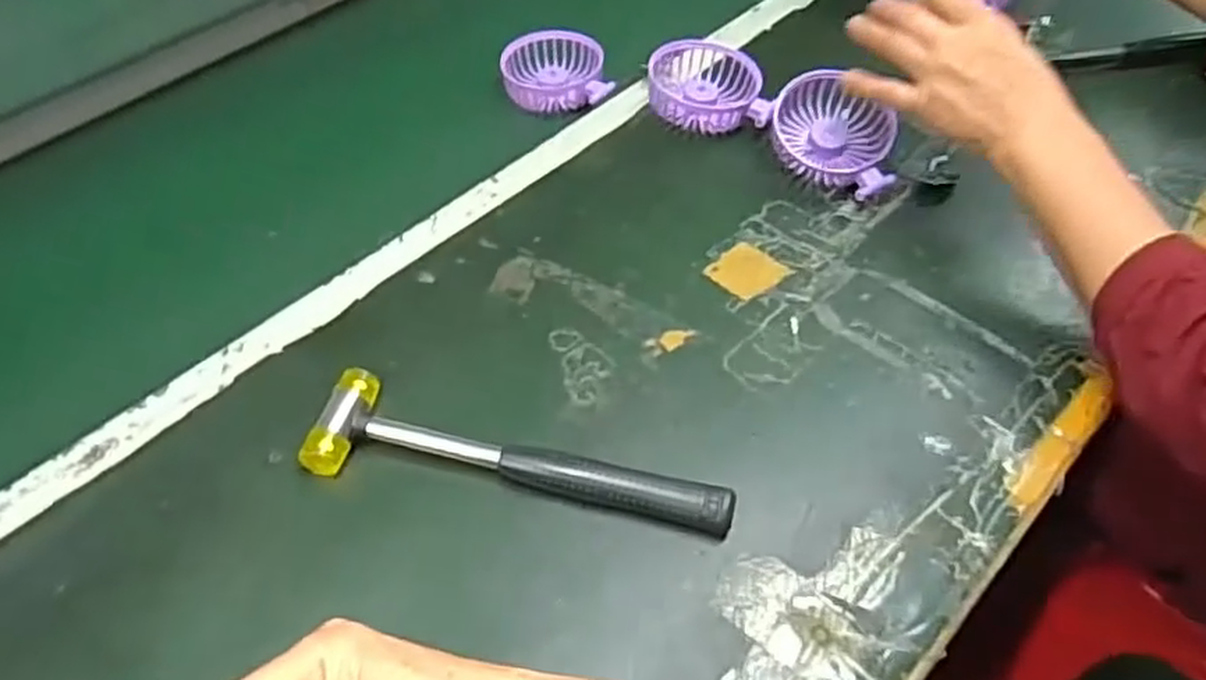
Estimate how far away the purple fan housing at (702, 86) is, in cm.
69.5
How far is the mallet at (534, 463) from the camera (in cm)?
47.2
